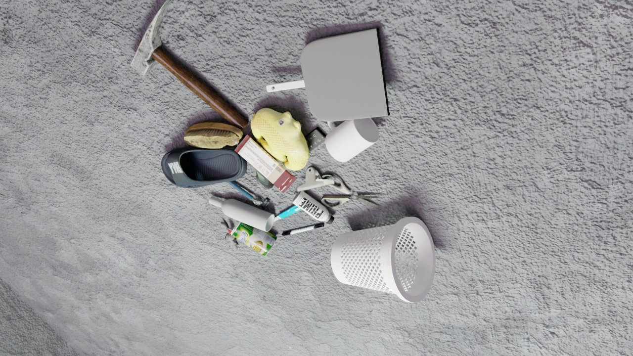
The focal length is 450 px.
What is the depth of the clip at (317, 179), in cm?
111.2
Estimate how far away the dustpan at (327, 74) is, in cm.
90.8
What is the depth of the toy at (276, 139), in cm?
103.9
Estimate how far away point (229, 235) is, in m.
1.375
